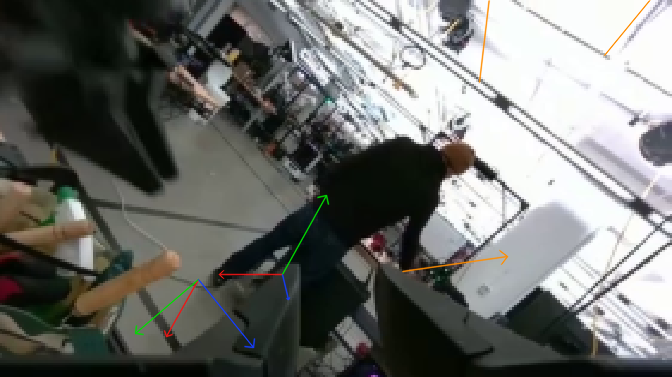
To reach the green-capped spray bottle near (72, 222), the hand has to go left.
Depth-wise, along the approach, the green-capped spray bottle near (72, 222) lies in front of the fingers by 20 centimetres.
